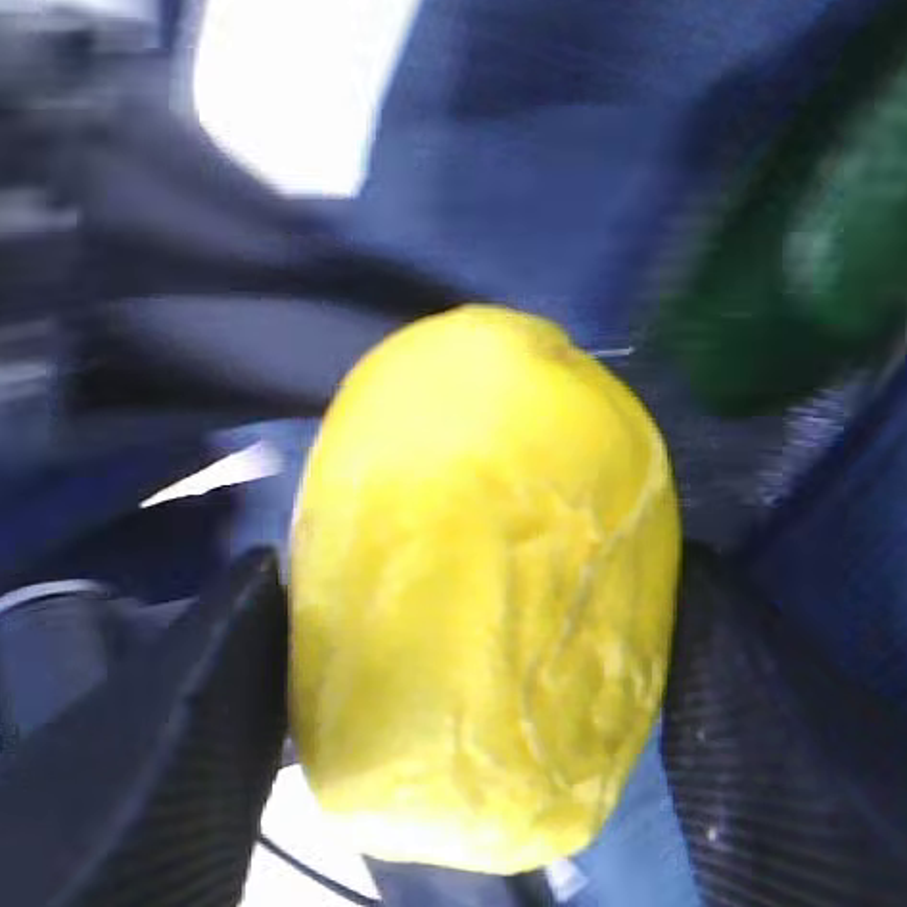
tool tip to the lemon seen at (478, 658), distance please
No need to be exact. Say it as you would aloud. three centimetres
